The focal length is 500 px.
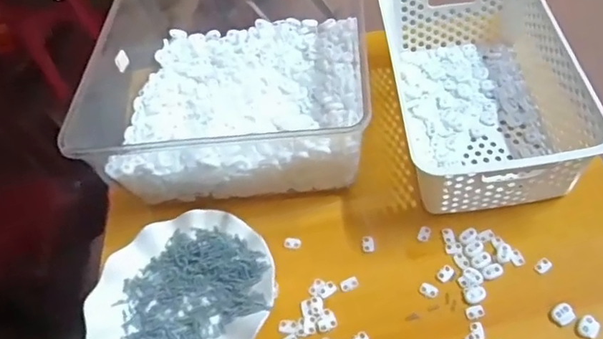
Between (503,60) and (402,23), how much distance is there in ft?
0.496

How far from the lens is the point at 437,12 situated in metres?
0.665

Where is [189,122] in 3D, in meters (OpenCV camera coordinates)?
(-0.127, -0.056, 0.621)

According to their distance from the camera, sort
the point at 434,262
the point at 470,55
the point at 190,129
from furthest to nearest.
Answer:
1. the point at 470,55
2. the point at 190,129
3. the point at 434,262

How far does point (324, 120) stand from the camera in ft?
1.957

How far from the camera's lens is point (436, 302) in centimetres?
50.9

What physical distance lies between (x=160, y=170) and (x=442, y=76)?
37.8 centimetres

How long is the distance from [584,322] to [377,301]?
0.675 feet

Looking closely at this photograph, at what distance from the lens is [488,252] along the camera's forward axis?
0.524 metres

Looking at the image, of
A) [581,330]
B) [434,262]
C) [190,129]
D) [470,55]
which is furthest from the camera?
[470,55]

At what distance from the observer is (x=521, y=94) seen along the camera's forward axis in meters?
0.627

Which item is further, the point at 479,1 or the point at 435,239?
the point at 479,1

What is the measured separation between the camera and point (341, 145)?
52.7 centimetres

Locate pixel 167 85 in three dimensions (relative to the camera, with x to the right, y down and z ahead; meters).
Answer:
(-0.166, -0.108, 0.677)

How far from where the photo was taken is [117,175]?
56.6 cm

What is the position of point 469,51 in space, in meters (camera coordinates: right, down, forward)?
(0.243, -0.171, 0.694)

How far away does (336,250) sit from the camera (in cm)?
57.3

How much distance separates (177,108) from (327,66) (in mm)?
193

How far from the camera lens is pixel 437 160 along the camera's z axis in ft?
1.973

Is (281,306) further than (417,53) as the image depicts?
No

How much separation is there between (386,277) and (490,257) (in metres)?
0.113

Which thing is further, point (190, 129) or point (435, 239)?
point (190, 129)

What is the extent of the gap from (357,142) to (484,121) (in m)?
0.199
